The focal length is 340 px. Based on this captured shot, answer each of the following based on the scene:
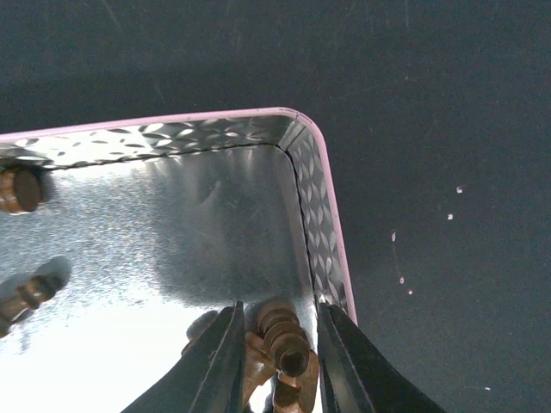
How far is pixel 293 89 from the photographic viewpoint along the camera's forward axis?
0.498 feet

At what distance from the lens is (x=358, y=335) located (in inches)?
2.83

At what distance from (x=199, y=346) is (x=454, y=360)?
0.459ft

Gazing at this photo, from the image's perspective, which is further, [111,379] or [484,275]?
[484,275]

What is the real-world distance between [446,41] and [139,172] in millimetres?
158

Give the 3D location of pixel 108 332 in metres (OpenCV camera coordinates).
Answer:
(-0.066, 0.050, 0.134)

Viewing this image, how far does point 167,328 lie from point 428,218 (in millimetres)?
126

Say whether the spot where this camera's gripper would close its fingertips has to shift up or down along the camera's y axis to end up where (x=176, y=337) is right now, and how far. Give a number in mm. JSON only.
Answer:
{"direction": "down", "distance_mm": 20}

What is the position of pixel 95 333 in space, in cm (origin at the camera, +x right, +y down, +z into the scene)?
(-7.0, 5.0, 13.3)

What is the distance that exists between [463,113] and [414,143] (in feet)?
0.102

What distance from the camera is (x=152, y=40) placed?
0.144 m

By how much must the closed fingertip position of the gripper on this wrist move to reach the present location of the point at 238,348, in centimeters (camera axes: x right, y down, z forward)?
(-1.1, 0.2, -1.0)

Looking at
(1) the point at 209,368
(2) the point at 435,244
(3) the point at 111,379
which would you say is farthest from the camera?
(2) the point at 435,244

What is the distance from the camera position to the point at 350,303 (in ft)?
0.326

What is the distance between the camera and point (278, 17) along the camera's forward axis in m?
0.153

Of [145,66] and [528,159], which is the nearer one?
[145,66]

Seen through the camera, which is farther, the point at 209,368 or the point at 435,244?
the point at 435,244

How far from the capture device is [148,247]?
13.7 centimetres

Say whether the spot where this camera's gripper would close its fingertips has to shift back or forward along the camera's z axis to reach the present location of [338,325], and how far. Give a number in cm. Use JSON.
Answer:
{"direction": "back", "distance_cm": 1.9}

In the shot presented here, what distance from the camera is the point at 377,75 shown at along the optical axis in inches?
6.22

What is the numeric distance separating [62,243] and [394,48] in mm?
170

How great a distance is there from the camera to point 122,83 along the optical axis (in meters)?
0.141

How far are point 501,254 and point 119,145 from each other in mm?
177

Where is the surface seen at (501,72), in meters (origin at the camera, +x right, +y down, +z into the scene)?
(0.116, -0.068, 0.168)

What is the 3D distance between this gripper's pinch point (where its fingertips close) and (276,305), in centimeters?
4.7

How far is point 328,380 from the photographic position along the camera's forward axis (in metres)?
0.084

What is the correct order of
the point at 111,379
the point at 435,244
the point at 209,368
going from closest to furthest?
the point at 209,368
the point at 111,379
the point at 435,244
